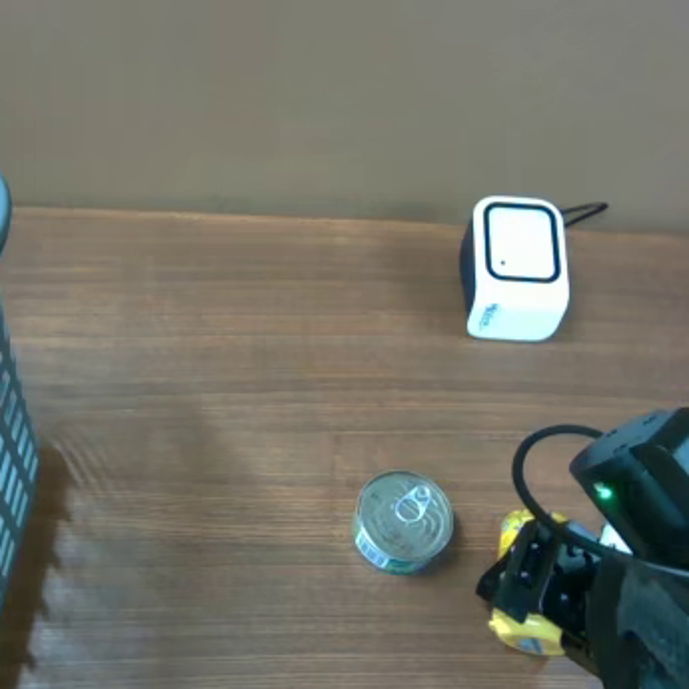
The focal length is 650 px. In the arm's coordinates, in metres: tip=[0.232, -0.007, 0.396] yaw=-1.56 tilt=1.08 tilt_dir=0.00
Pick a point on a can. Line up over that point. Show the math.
Can: at (406, 508)
Going straight down, the gripper lands: below the picture
Gap right in the picture ≈ 0.121 m
Gap up in the picture ≈ 0.177 m
Picture right, in the arm's axes = (cos(yaw), sin(yaw)) = (cos(-1.56), sin(-1.56)) = (0.011, -1.000)
Picture up, in the arm's axes = (-sin(yaw), cos(yaw)) = (1.000, 0.011)
Move = gap right × picture right + gap up × picture up = 0.121 × (0.011, -1.000) + 0.177 × (1.000, 0.011) = (0.178, -0.119) m
Goal = tip + move = (0.232, -0.007) + (0.178, -0.119) = (0.410, -0.126) m
Distance to move = √(0.178² + (-0.119)²) = 0.214 m
Lined up before moving (within 0.02 m)? 0.214 ≥ 0.02, so no
